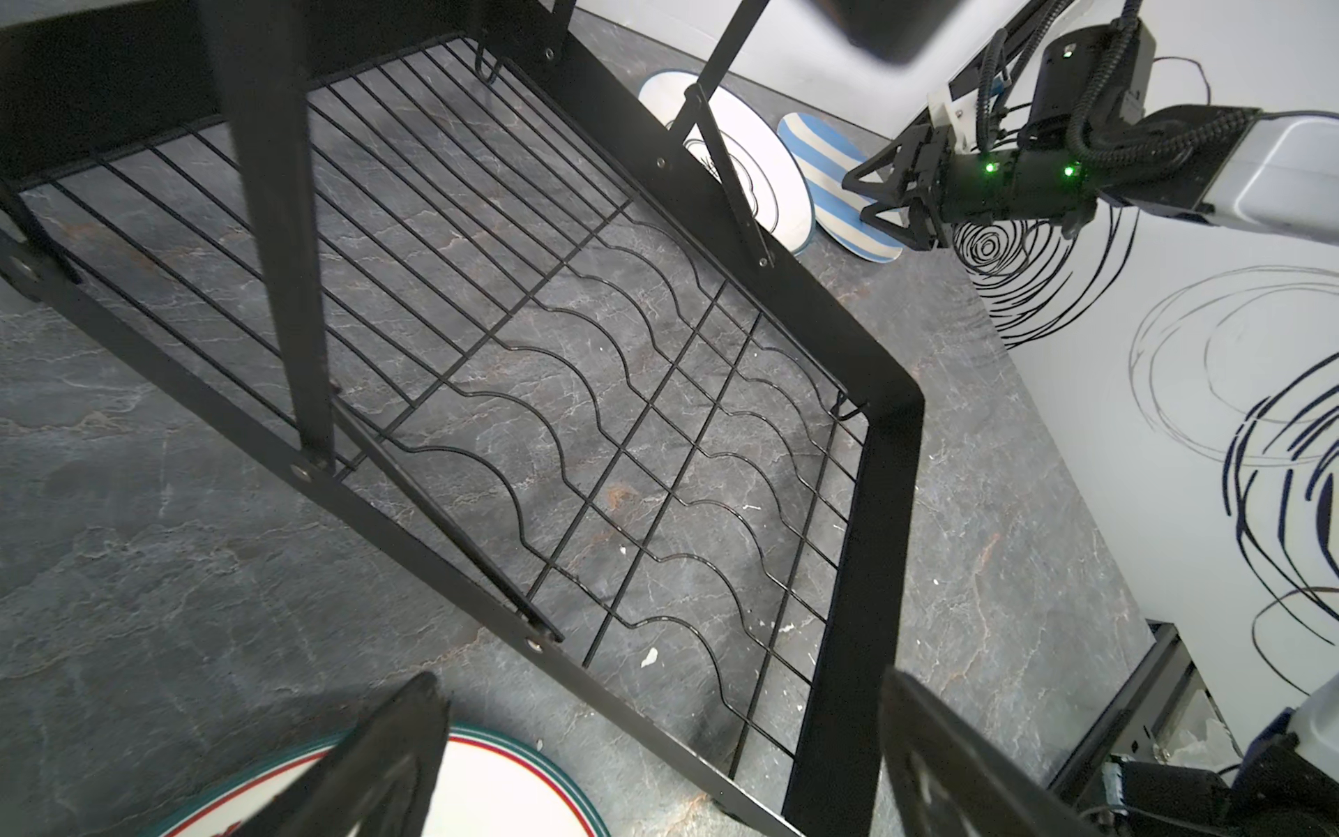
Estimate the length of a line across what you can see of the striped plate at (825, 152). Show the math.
Physical size ≈ 20.0 cm
Opposite edges: (808, 114), (872, 261)
Size in pixels = √((872 − 808)² + (261 − 114)²) = 160 px
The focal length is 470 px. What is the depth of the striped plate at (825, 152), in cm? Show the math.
Distance from the camera = focal length × physical size / size in pixels = 470 × 20.0 / 160 = 58.8 cm
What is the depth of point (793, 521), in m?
0.323
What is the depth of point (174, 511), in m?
0.179
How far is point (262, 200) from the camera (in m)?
0.069
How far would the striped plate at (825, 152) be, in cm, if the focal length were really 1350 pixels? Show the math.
Distance from the camera = focal length × physical size / size in pixels = 1350 × 20.0 / 160 = 168.8 cm
